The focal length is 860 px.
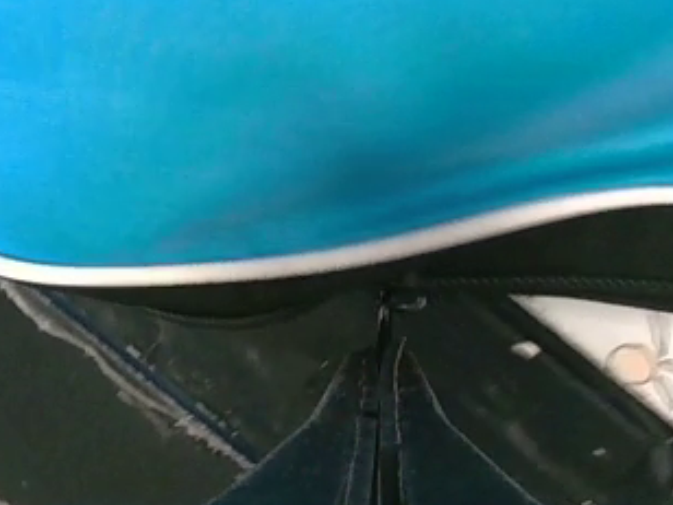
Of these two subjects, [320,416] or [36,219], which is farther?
[36,219]

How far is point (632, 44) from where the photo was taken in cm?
13.5

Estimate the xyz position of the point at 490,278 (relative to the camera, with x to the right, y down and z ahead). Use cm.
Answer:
(2.9, 0.5, 15.8)

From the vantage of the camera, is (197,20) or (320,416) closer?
(320,416)

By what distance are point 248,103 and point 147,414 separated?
79 mm

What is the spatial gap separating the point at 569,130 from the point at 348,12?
4.2 centimetres

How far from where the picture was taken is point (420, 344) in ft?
0.557

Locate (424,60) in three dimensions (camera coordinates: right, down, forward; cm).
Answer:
(1.5, -3.2, 14.2)

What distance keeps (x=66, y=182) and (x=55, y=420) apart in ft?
0.219

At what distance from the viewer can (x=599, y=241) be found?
0.151 metres

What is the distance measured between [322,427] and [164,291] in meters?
0.082

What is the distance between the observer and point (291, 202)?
151 mm

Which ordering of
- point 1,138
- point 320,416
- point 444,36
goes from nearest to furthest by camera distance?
point 320,416 < point 444,36 < point 1,138

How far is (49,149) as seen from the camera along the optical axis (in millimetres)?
161

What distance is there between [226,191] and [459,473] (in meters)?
0.079

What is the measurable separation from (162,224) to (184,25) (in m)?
0.035

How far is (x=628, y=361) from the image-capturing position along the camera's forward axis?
0.155 meters

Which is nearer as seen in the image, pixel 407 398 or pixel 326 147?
pixel 407 398

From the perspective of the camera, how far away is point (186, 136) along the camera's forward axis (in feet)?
0.506

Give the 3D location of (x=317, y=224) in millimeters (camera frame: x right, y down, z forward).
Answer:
(-3, -5, 150)

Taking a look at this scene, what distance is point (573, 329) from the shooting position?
0.156 metres

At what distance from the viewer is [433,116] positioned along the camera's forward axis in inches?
5.68

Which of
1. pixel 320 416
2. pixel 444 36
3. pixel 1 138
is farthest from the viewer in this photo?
pixel 1 138
